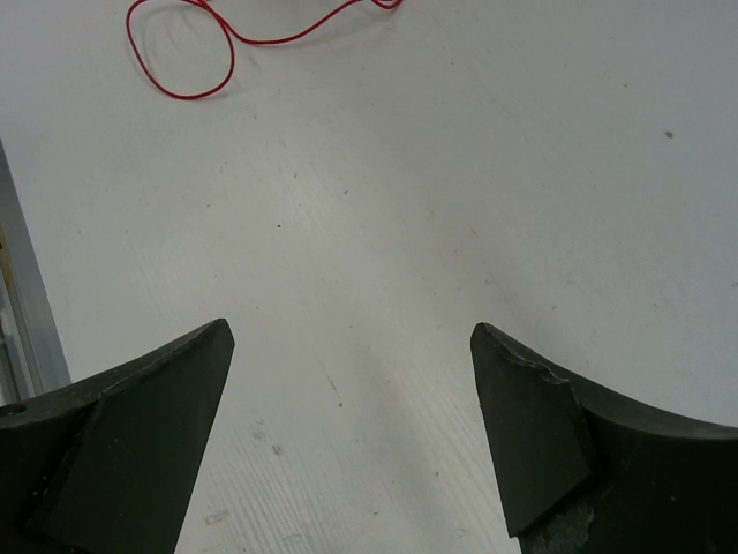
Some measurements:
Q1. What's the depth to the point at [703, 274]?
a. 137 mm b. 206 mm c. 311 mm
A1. c

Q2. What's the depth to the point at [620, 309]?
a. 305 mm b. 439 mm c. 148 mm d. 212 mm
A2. a

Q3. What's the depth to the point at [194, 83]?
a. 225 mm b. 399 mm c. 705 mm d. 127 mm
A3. b

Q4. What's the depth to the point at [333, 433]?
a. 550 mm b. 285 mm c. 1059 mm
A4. b

